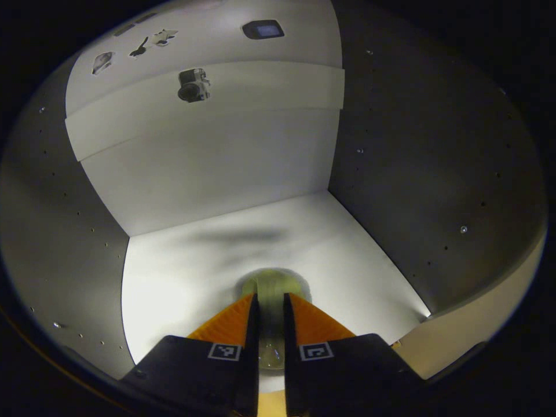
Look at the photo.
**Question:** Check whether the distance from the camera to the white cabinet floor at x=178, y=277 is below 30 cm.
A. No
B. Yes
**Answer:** B

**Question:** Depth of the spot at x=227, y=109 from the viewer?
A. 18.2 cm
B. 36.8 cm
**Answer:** A

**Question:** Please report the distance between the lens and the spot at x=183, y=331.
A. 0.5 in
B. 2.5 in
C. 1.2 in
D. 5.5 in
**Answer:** D

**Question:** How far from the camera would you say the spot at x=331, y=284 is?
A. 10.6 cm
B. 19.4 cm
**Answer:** B

